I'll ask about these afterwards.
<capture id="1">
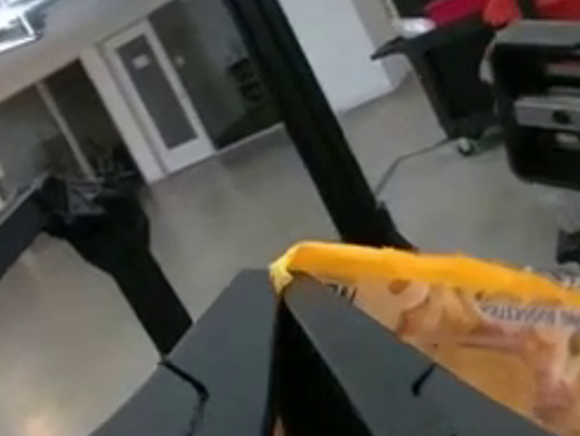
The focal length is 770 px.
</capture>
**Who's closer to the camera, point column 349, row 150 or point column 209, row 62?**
Point column 349, row 150

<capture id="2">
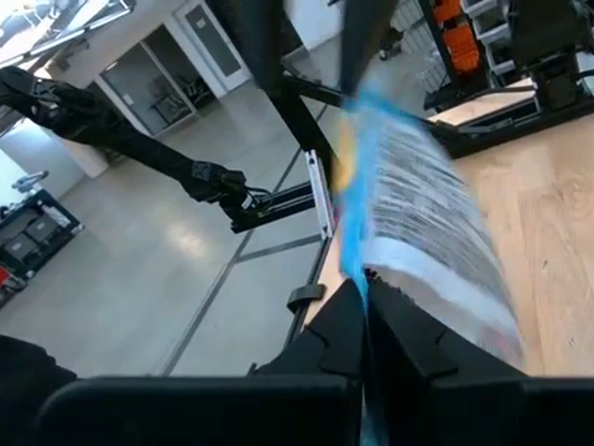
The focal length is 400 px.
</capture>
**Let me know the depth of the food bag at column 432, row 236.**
11.5 centimetres

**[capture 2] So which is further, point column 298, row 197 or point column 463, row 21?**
Point column 463, row 21

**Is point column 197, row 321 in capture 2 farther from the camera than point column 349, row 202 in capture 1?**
Yes

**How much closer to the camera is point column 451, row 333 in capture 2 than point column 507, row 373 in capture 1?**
5.0 centimetres

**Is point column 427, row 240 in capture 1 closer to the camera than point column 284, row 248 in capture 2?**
No

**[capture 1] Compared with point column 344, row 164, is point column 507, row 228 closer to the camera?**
No

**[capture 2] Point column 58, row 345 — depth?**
329.2 centimetres

